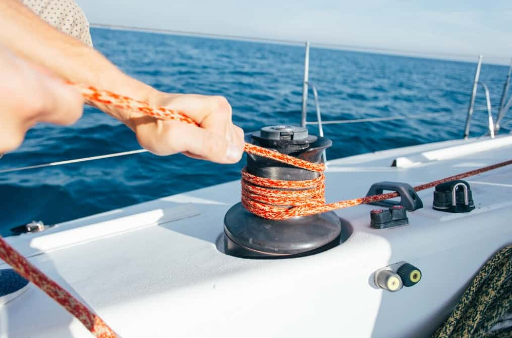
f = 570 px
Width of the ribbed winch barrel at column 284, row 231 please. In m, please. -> 0.173 meters
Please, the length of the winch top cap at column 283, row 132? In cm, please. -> 6.3 centimeters
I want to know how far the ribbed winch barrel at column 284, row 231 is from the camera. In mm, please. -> 733 millimeters
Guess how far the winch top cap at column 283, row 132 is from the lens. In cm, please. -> 72.6 centimeters
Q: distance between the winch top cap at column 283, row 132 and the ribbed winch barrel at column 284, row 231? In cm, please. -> 12.7 centimeters
